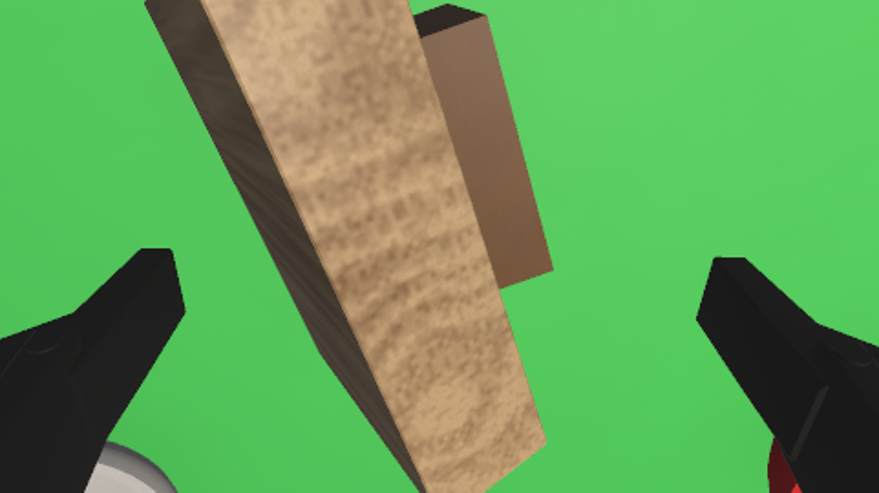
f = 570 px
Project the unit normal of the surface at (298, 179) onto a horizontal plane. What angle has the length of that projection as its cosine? 69°
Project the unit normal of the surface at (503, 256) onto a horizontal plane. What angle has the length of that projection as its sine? 0°
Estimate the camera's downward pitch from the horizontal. 63°
